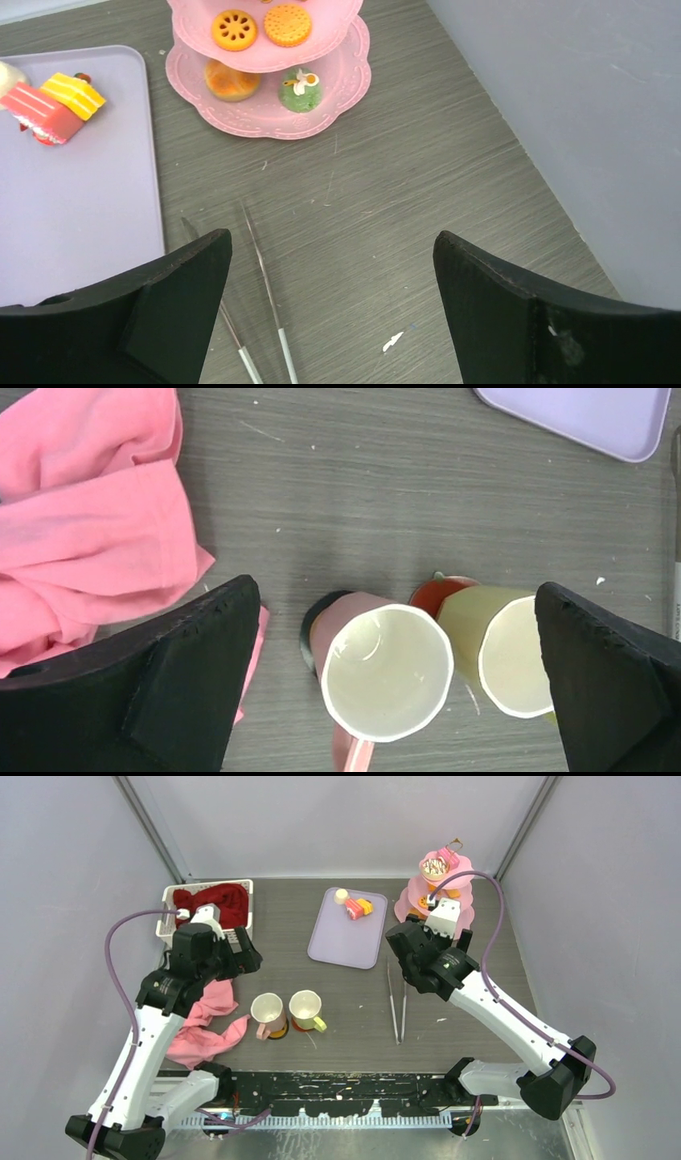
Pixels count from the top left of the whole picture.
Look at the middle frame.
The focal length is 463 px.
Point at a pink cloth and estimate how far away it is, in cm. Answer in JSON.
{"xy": [67, 519], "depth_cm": 28.7}
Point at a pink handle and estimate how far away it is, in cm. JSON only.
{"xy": [354, 756], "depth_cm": 28.4}
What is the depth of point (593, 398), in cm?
45.6
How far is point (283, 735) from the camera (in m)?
0.370
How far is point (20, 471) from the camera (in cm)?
30.2
